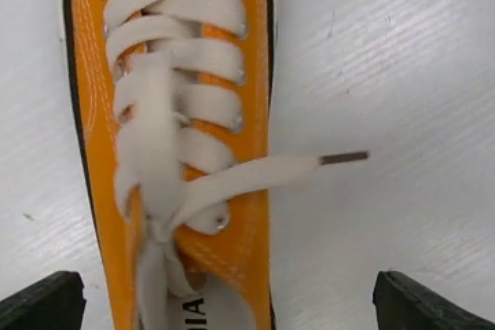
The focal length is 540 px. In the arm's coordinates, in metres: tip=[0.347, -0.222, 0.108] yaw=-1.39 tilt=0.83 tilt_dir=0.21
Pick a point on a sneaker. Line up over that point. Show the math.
Sneaker: at (169, 22)
Spot straight below the gripper: (234, 265)
Error right in the picture ≈ -0.021 m
Error up in the picture ≈ 0.081 m
Picture right, in the arm's axes = (cos(yaw), sin(yaw)) = (cos(-1.39), sin(-1.39)) = (0.180, -0.984)
Picture up, in the arm's axes = (-sin(yaw), cos(yaw)) = (0.984, 0.180)
Move = error right × picture right + error up × picture up = -0.021 × (0.180, -0.984) + 0.081 × (0.984, 0.180) = (0.076, 0.035) m
New position = tip + move = (0.347, -0.222) + (0.076, 0.035) = (0.423, -0.187) m
Distance to move = √(0.076² + 0.035²) = 0.084 m
Lined up already (within 0.02 m)? 0.084 ≥ 0.02, so no
